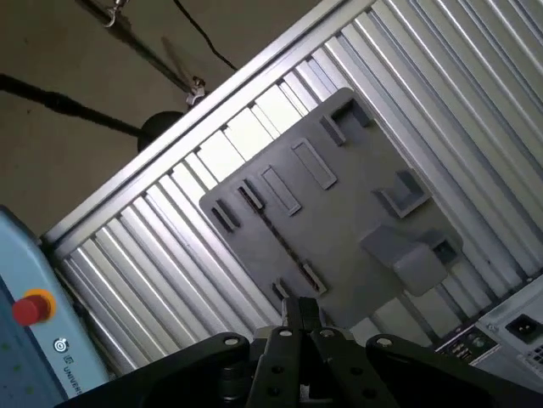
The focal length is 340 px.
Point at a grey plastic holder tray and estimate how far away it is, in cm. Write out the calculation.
Pixel: (299, 212)
Edge pixels: (272, 144), (389, 300)
Span in pixels = sqrt((389 - 272)^2 + (300 - 144)^2) = 195 px
Actual span ≈ 21.4 cm
Depth = focal length * actual span / span in pixels = 340 * 21.4 / 195 = 37.3 cm
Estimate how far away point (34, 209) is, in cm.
118.5
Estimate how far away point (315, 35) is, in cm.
35.8
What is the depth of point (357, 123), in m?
0.355
